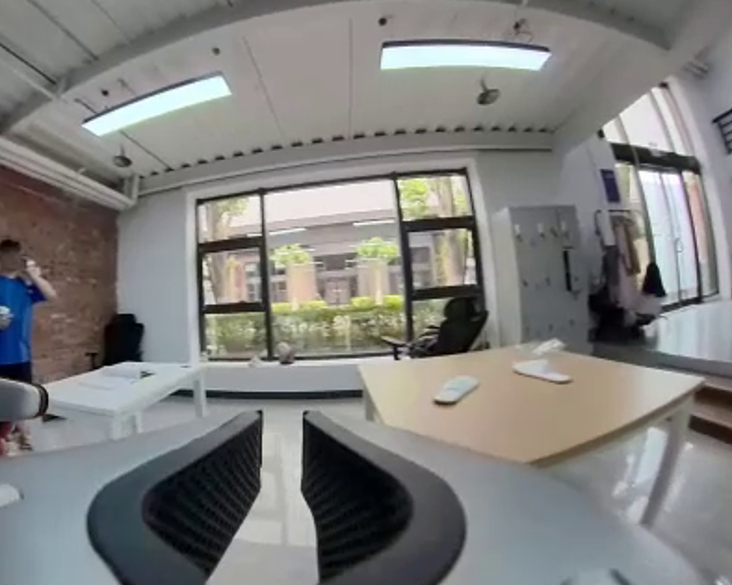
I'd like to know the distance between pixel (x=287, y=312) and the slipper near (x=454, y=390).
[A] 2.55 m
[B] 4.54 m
A
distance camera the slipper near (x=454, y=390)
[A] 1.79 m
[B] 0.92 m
B
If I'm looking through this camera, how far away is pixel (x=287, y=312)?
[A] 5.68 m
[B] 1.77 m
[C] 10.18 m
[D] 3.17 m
D
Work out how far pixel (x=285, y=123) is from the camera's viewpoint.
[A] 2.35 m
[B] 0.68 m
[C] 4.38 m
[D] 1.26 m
A
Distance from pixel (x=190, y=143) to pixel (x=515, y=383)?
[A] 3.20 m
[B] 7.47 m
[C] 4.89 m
A
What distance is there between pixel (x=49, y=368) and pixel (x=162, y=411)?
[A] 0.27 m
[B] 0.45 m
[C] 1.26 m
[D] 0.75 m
C
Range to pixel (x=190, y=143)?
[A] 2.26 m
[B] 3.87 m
A
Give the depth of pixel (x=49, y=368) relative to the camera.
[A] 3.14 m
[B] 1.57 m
B
